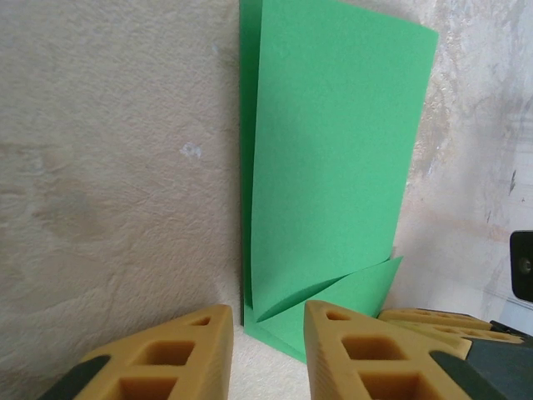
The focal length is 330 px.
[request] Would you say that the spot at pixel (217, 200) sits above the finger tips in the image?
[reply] yes
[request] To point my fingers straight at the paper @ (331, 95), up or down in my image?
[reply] up
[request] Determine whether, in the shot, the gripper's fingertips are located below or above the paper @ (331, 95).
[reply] below
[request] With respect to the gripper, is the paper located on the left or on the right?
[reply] right
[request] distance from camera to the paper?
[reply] 0.10 m
